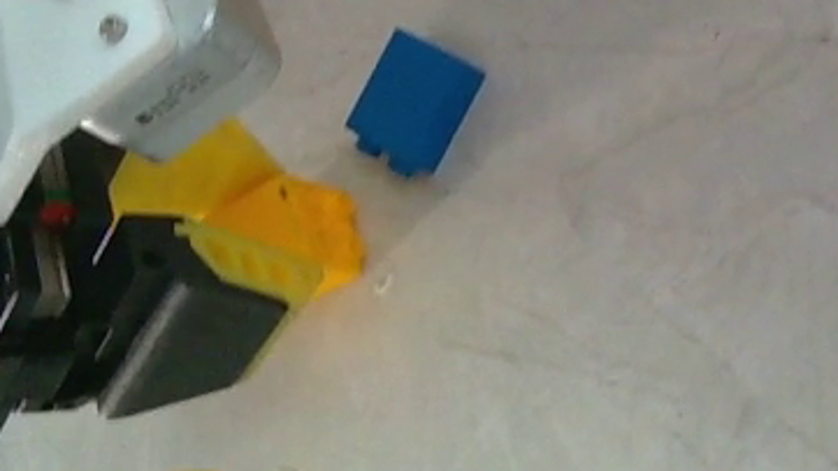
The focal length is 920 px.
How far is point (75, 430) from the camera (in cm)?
35.7
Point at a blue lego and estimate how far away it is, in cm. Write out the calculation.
Position in the image: (416, 100)
Endpoints: (384, 159), (442, 50)
Size in pixels = √((442 - 384)² + (159 - 50)²) = 123 px
Physical size ≈ 4.0 cm
Depth = focal length · physical size / size in pixels = 920 · 4.0 / 123 = 29.9 cm
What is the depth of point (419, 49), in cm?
30.1
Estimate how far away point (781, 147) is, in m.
0.26
